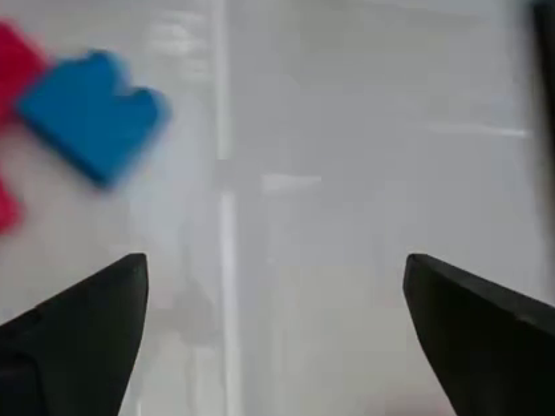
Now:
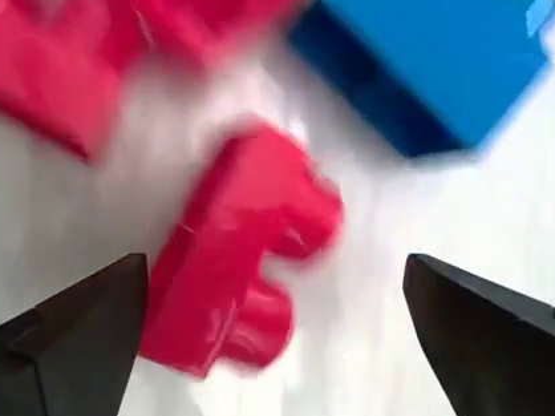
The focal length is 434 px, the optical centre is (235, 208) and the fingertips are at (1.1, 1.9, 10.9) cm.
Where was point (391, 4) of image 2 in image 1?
[59, 109]
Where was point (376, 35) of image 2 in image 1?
[51, 124]
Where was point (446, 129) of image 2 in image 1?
[92, 168]
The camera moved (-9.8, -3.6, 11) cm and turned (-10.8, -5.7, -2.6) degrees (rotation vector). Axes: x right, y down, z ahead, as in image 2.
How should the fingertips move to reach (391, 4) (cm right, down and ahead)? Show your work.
Same point in image 1: (59, 109)
Lens distortion: small
Without the rotation = (59, 109) rotated by (10.8, 5.7, 2.6) degrees = (105, 16)
Disparity in x = 105 − 391 = -286 px
Pixels from centre = 105 − 235 = -130 px
Depth = (focal length × move right − pixels from centre × move ahead) / disparity = (434 × (-9.8) − (-130) × 11) / (-286) = (-4253.2 − (-1430)) / (-286) = -2823.2 / (-286) = 9.9 cm
Right of the camera = (x − centre x) × depth / focal length = (391 − 235) × 9.9 / 434 = 3.6 cm
Down from the camera = (y − centre y) × depth / focal length = (4 − 208) × 9.9 / 434 = -4.7 cm
Offset = (right, down, depth) − fingertips = (3.6, -4.7, 9.9) − (1.1, 1.9, 10.9) = (2.5, -6.6, -1.0) cm
Would the fingertips close on that exact spot? no
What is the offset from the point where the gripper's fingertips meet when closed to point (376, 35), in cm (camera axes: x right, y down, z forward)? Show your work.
Same point in image 1: (51, 124)
Lens distortion: small
Without the rotation = (51, 124) rotated by (10.8, 5.7, 2.6) degrees = (97, 32)
Disparity in x = 97 − 376 = -279 px
Pixels from centre = 97 − 235 = -138 px
Depth = (focal length × move right − pixels from centre × move ahead) / disparity = (434 × (-9.8) − (-138) × 11) / (-279) = (-4253.2 − (-1518)) / (-279) = -2735.2 / (-279) = 9.8 cm
Right of the camera = (x − centre x) × depth / focal length = (376 − 235) × 9.8 / 434 = 3.2 cm
Down from the camera = (y − centre y) × depth / focal length = (35 − 208) × 9.8 / 434 = -3.9 cm
Offset = (right, down, depth) − fingertips = (3.2, -3.9, 9.8) − (1.1, 1.9, 10.9) = (2.1, -5.8, -1.1) cm
Would the fingertips close on that exact spot? no
